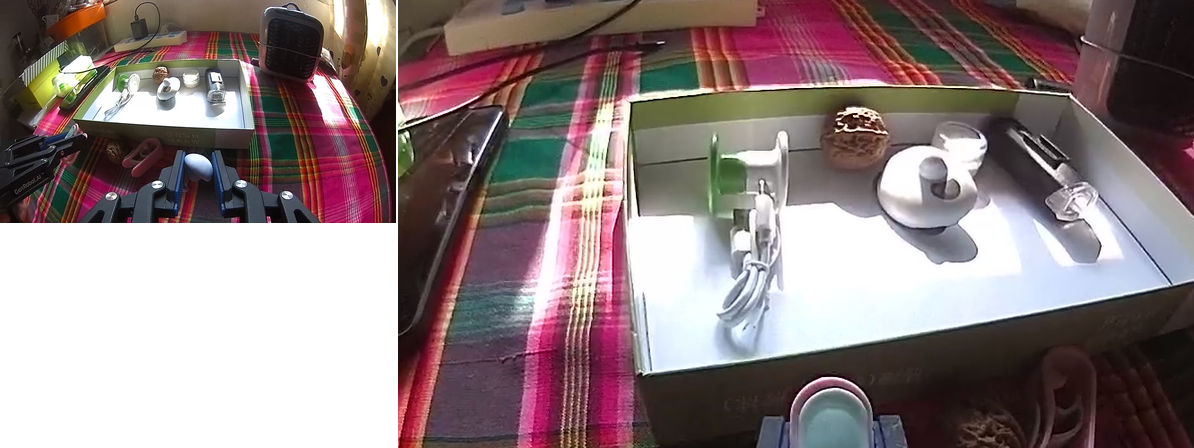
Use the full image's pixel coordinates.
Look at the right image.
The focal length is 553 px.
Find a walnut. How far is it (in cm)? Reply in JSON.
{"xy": [855, 135], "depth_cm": 24.0}
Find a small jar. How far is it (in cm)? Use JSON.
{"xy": [960, 143], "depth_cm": 25.6}
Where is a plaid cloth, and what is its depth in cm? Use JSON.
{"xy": [470, 447], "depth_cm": 14.3}
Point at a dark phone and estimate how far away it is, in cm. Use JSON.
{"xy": [398, 229], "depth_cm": 18.7}
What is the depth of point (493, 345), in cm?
17.0
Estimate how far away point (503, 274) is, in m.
0.192
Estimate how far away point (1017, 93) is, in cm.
27.4
